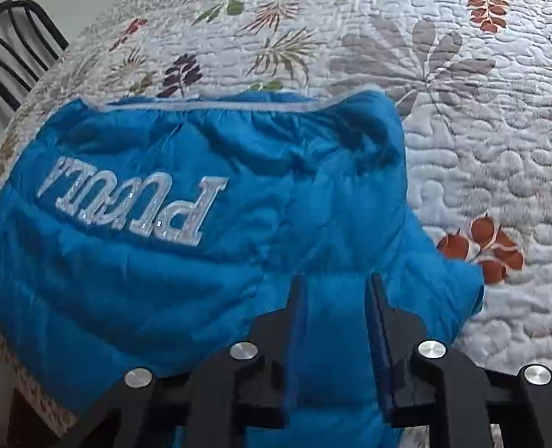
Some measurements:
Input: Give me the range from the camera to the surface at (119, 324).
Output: About 0.187 m
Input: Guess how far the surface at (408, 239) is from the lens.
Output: About 0.188 m
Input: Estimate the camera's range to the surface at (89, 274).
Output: About 0.209 m
